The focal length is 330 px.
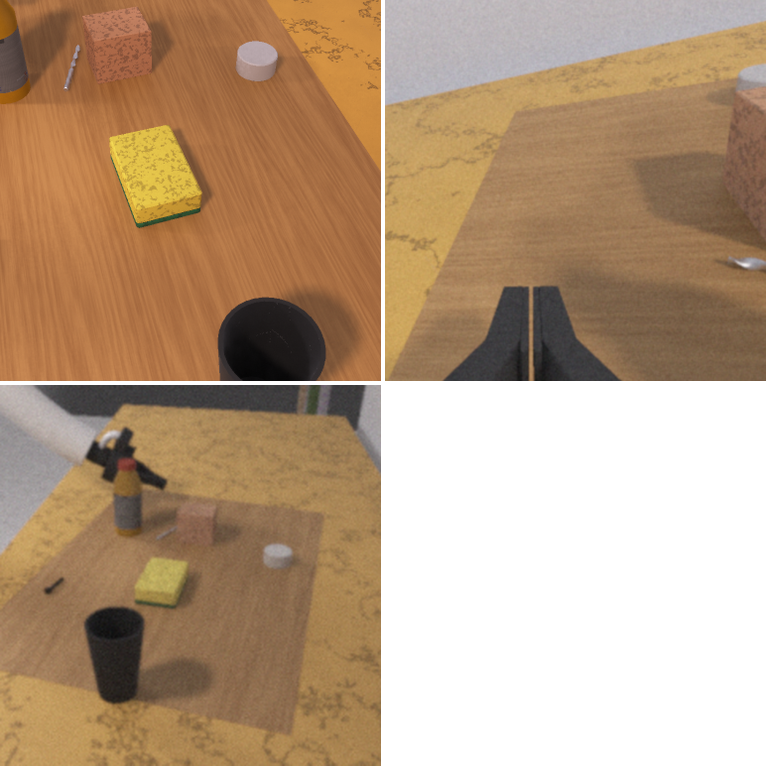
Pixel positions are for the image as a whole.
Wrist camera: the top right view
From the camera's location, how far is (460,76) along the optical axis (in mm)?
576

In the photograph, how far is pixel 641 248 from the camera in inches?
7.27

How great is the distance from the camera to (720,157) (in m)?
0.252

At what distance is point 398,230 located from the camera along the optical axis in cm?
22.9

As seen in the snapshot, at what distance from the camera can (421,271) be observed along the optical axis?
190mm

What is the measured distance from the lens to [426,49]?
0.544 meters

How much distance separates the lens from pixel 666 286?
6.37 inches

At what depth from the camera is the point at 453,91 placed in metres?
0.526
